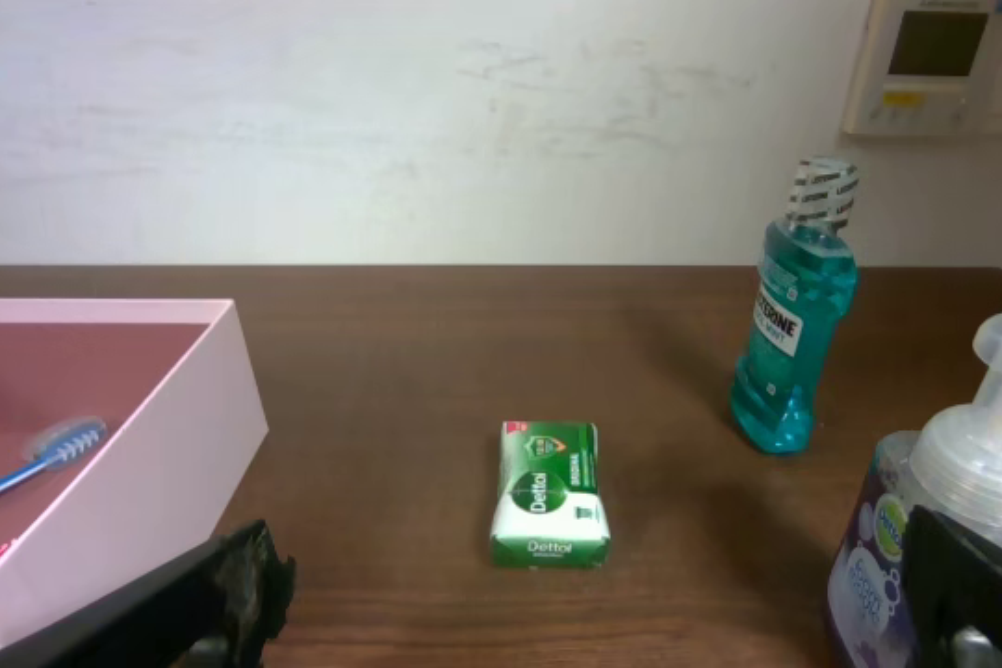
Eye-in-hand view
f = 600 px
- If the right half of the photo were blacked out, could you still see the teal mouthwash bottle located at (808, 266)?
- No.
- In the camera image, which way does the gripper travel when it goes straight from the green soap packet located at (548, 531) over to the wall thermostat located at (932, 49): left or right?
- Right.
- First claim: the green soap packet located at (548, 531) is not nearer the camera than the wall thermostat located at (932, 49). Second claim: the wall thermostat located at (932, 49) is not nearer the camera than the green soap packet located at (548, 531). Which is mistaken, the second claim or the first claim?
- The first claim.
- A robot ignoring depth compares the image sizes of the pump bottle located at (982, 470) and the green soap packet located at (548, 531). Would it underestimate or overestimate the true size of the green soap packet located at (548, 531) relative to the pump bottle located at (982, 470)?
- Underestimate.
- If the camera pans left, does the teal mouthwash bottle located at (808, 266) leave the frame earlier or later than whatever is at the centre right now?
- Earlier.
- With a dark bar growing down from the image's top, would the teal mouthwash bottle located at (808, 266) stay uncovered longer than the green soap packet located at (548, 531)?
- No.
